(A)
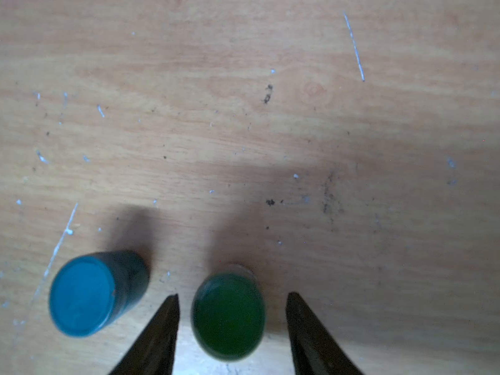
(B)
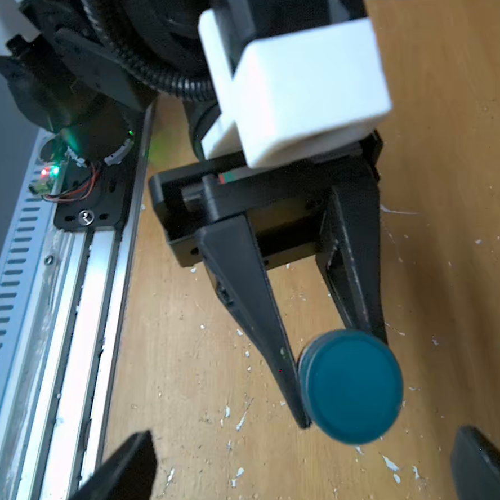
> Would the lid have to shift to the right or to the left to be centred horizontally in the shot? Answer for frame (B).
Left
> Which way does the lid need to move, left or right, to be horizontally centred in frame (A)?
Right
